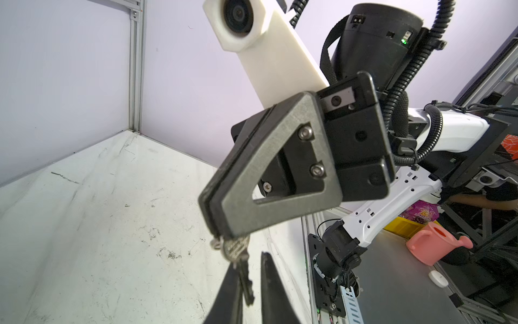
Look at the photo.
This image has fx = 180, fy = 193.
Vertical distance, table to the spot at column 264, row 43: 40.9 cm
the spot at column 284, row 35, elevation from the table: 41.6 cm
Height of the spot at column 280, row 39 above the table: 41.4 cm
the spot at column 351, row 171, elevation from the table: 36.8 cm
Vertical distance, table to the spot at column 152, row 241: 0.0 cm
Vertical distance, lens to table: 40.6 cm
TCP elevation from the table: 31.9 cm
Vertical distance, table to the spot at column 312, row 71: 40.6 cm
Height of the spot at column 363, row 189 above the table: 36.3 cm
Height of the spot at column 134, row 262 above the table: 0.0 cm
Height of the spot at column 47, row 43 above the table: 25.9 cm
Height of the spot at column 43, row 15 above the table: 30.8 cm
